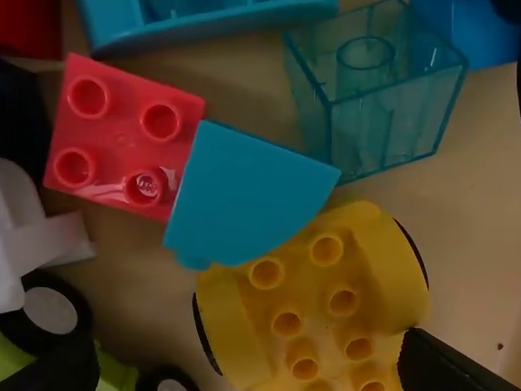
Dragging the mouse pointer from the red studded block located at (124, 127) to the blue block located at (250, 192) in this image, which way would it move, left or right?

Right

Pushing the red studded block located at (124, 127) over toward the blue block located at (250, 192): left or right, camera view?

Right

